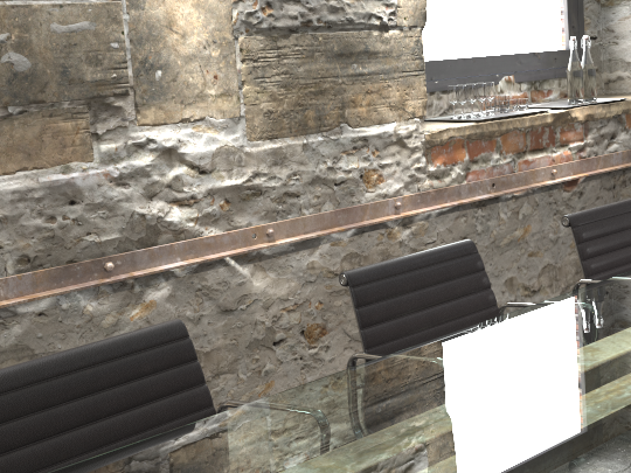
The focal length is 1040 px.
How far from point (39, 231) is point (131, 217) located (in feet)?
0.89

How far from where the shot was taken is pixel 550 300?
2.63 meters

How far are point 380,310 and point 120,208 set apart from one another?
87 centimetres

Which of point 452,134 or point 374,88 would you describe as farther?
point 452,134

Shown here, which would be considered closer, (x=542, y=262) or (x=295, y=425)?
(x=295, y=425)

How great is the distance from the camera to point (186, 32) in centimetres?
311

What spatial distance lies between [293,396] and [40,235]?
1100mm

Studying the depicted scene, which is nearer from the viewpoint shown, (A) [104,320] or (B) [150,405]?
(B) [150,405]

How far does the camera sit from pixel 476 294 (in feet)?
9.21

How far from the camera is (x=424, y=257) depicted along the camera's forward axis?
2734 mm

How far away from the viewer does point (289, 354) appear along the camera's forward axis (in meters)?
3.46

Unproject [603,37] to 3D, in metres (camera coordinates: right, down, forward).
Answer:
(1.43, -0.98, 4.99)

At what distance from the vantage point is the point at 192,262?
3.12m

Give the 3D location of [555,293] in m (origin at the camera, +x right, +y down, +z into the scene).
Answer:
(1.01, 0.24, 4.30)

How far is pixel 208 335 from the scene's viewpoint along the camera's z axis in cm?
325

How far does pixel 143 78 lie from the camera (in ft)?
9.96

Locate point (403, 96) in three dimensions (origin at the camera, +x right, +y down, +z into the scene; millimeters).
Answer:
(316, -503, 3686)

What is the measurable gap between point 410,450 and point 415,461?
0.05 metres

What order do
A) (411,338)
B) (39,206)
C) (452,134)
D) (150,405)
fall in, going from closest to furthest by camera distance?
(150,405) → (411,338) → (39,206) → (452,134)

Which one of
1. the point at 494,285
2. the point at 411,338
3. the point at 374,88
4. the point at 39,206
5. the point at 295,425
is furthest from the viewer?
the point at 494,285

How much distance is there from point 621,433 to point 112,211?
1.72 m

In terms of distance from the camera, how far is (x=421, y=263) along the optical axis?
272cm

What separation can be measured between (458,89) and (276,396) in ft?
7.19
